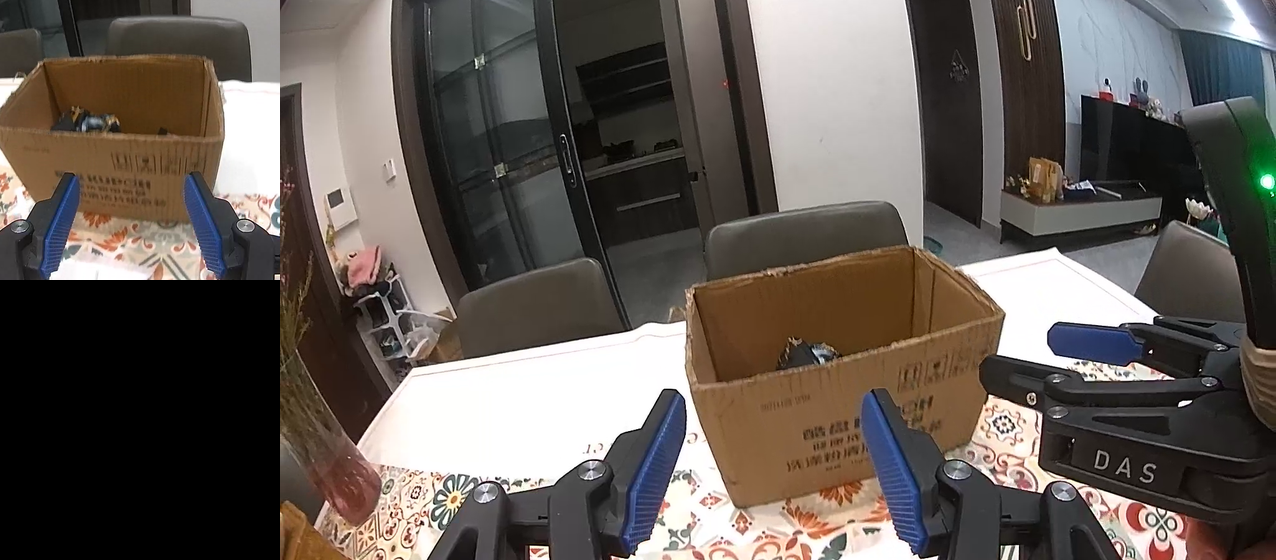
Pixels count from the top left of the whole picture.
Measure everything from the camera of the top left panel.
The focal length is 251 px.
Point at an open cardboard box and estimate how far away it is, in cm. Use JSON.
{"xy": [127, 157], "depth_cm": 21.0}
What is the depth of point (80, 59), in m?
0.324
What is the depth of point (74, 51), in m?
1.605
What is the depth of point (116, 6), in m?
3.121
